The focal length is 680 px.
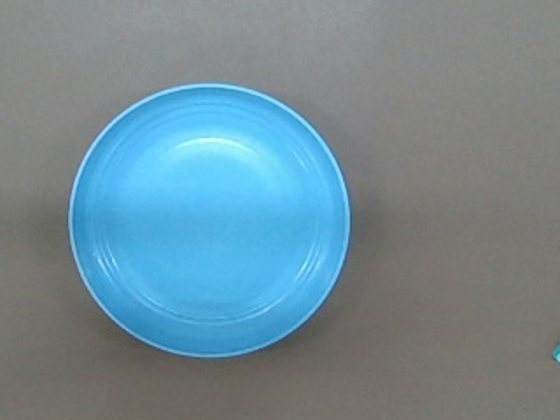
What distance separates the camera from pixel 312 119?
1.616 ft

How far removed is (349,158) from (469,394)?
213 millimetres

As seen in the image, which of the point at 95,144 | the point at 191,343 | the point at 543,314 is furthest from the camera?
the point at 543,314

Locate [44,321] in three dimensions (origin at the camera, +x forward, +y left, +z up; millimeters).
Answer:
(502, 179, -84)

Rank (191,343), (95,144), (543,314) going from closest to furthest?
1. (95,144)
2. (191,343)
3. (543,314)

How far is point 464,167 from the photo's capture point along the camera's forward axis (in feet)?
1.67

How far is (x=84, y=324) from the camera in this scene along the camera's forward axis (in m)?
0.51

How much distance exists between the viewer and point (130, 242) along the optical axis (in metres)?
0.49

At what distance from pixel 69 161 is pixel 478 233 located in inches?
12.12

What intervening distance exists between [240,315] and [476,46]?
0.849 ft

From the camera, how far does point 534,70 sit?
500 millimetres

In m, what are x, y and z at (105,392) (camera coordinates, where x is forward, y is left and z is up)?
(0.517, 0.136, -0.142)

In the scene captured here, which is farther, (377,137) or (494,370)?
(494,370)

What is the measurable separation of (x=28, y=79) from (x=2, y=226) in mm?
109

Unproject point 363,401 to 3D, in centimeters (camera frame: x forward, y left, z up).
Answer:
(53.6, -6.4, -15.1)

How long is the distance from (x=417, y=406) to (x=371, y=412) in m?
0.04

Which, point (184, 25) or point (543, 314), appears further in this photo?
point (543, 314)

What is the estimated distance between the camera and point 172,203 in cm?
49.1

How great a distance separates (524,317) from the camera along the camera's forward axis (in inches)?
21.07

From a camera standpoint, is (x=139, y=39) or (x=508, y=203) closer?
(x=139, y=39)

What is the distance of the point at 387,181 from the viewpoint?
19.90 inches

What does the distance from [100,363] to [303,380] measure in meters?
0.16

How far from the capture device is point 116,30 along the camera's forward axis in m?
0.47
